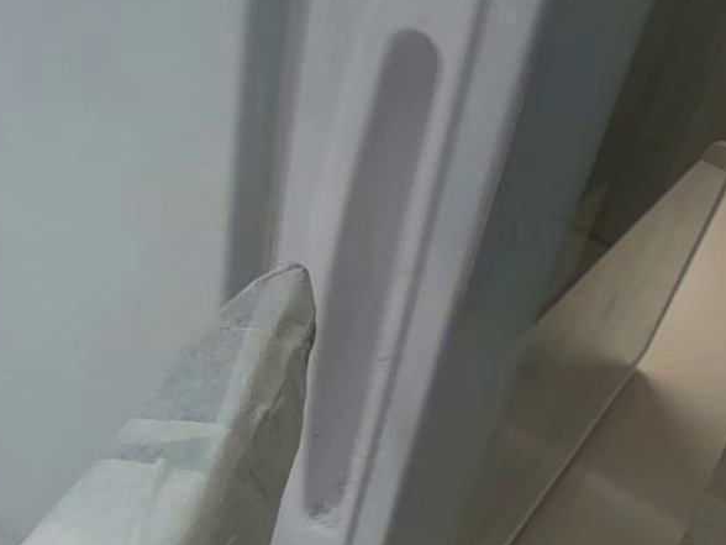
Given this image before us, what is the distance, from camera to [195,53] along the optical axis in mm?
161

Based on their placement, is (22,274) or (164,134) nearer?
(164,134)

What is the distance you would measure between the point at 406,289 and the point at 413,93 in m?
0.036

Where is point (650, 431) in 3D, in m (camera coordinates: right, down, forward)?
(0.188, 0.104, 0.500)

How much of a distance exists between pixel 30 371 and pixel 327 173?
14.7 centimetres

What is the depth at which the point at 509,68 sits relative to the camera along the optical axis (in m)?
0.126

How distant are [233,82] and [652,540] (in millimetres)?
376

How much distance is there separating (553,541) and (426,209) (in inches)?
12.98

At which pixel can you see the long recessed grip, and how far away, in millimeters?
[374,258], 151 millimeters

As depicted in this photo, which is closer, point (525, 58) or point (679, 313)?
point (525, 58)

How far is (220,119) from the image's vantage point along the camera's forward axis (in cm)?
16.5

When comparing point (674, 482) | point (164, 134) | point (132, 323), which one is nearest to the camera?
point (164, 134)

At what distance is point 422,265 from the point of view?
0.147 meters

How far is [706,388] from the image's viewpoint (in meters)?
0.548

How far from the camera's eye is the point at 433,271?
0.483 ft

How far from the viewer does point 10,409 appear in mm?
274

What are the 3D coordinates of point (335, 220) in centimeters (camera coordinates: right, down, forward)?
(-0.4, -0.9, 15.2)

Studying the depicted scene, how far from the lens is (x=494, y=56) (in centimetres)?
12.5
